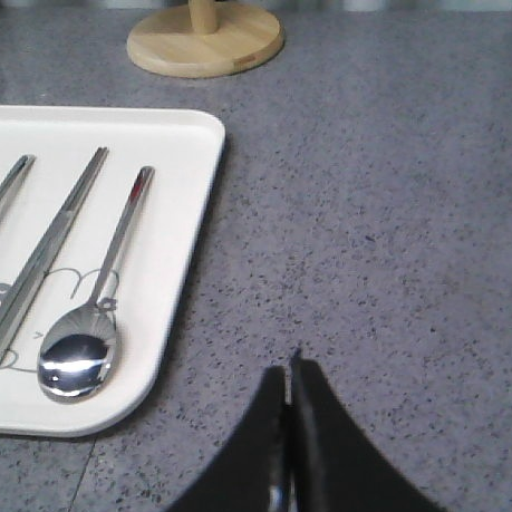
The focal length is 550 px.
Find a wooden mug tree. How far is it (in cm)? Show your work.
Position in the image: (202, 38)
Edge pixels: (128, 39), (282, 39)
Size in the image = 282 - 128 = 154 px
Actual size: about 14.6 cm
Depth = focal length * actual size / size in the image = 550 * 14.6 / 154 = 52.1 cm
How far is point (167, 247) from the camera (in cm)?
33.3
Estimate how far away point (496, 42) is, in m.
0.524
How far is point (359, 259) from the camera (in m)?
0.322
